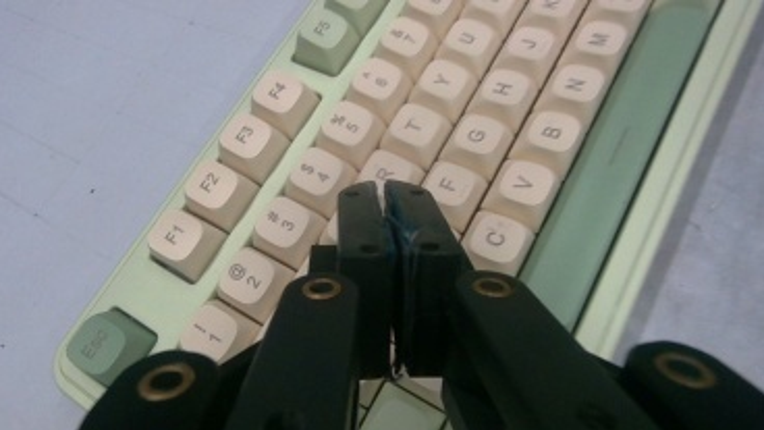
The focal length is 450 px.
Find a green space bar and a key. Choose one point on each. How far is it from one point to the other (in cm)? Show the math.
Green space bar: at (578, 233), depth ≈ 12.1 cm
Key: at (183, 239), depth ≈ 13.4 cm
Offset across the image ≈ 11.1 cm
Depth offset = 13.4 − 12.1 = 1.3 cm
Total distance = √(offset across the image² + depth offset²) = √(11.1² + 1.3²) = 11.2 cm
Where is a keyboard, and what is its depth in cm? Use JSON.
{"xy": [526, 104], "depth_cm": 14.0}
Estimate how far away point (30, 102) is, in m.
0.23
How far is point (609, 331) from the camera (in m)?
0.12
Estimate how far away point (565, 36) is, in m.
0.15
